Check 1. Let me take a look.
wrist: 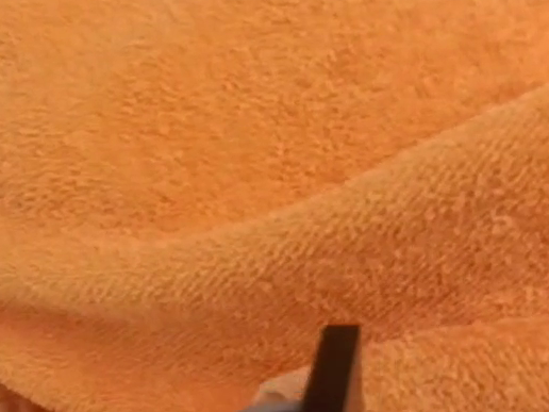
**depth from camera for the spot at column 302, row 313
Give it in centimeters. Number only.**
19.3

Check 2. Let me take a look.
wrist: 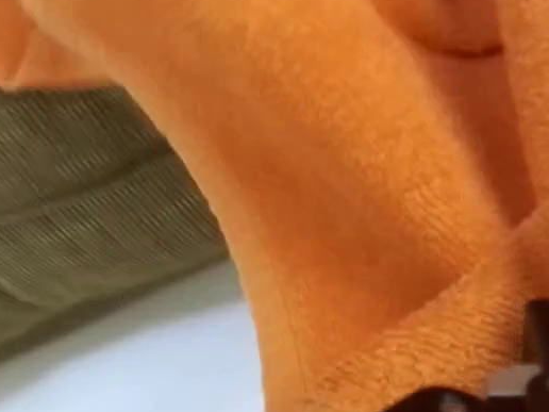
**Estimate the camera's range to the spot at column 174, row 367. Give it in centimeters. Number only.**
55.4

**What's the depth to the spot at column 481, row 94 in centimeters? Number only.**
18.3

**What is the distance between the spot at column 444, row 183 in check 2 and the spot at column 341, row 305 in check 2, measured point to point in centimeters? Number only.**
3.8

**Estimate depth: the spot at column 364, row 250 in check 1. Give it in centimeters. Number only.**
18.3

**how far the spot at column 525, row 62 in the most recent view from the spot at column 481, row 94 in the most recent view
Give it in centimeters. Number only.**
1.4

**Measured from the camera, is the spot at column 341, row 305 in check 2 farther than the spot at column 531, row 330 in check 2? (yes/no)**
Yes.

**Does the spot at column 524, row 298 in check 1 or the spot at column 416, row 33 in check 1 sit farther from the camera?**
spot at column 416, row 33 in check 1

